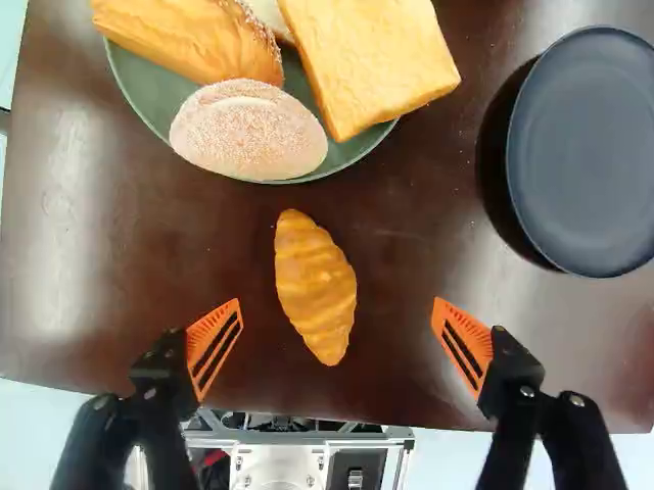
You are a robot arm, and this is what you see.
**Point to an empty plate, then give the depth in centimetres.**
<588, 153>, 25 centimeters

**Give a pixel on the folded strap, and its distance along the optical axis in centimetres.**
I can't answer that: there isn't a folded strap in the photo.

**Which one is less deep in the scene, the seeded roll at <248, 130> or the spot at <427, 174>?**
The seeded roll at <248, 130>

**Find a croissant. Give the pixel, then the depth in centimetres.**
<317, 287>, 20 centimeters

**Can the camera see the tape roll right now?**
No

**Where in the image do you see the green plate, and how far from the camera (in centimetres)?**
<357, 153>, 21 centimeters

